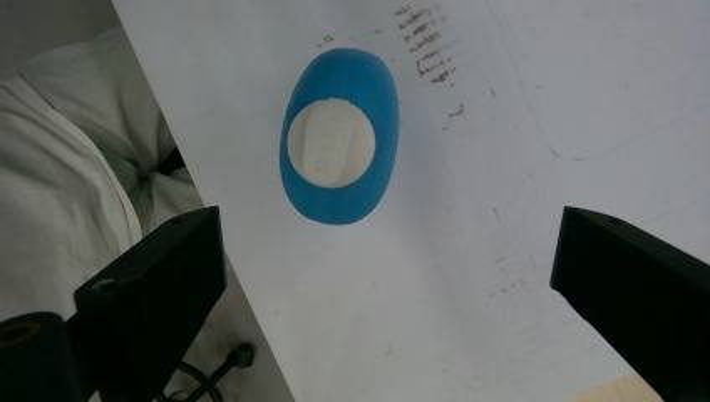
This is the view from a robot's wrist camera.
For the point at (x=81, y=270) and the point at (x=543, y=190), whose distance to the camera is larger? Use a full sentence.
Of the point at (x=81, y=270) and the point at (x=543, y=190), the more distant from the viewpoint is the point at (x=81, y=270).
For the point at (x=206, y=253) and the point at (x=479, y=379), whose distance to the camera is larger? Use a full sentence.
Of the point at (x=206, y=253) and the point at (x=479, y=379), the more distant from the viewpoint is the point at (x=479, y=379).
For the point at (x=272, y=41) and the point at (x=374, y=139), whose distance to the camera is larger? Use a full sentence.
Of the point at (x=272, y=41) and the point at (x=374, y=139), the more distant from the viewpoint is the point at (x=272, y=41).
